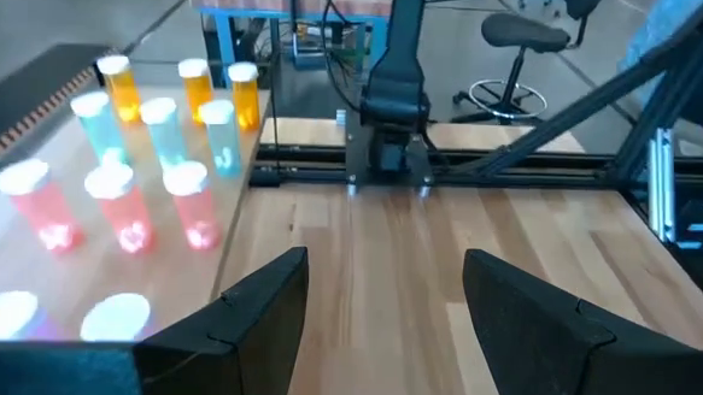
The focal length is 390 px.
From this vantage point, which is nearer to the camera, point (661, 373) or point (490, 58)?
point (661, 373)

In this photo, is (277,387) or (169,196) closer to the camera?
(277,387)

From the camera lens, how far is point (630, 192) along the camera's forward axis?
58.9 cm

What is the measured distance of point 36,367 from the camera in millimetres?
34

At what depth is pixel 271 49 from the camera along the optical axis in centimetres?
251.6

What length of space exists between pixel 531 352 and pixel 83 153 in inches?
16.29

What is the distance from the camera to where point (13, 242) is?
0.283 m

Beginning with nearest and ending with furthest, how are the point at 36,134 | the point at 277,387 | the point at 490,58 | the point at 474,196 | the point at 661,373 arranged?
the point at 661,373
the point at 277,387
the point at 474,196
the point at 36,134
the point at 490,58

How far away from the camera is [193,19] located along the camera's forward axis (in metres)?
3.629

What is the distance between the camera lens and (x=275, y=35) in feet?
8.242

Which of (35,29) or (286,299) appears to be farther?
(35,29)

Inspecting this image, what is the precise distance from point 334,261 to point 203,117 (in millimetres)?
233

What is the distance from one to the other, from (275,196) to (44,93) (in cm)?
283.5

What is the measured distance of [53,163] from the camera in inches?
13.97

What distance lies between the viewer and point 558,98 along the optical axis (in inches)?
104.43

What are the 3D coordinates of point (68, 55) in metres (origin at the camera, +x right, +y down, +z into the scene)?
(-2.163, -1.081, 2.995)

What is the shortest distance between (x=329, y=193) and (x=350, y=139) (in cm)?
11.1

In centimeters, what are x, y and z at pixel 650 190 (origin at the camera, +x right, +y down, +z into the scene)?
(42.1, -0.9, 53.8)

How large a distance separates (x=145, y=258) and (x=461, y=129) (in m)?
0.588

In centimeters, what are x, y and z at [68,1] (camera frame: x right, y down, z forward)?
(-279.9, -193.5, 387.8)

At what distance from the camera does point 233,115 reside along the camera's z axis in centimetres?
32.1

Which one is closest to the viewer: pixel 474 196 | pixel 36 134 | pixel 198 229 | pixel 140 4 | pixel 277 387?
pixel 277 387

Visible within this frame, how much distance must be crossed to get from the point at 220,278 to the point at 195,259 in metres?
0.022
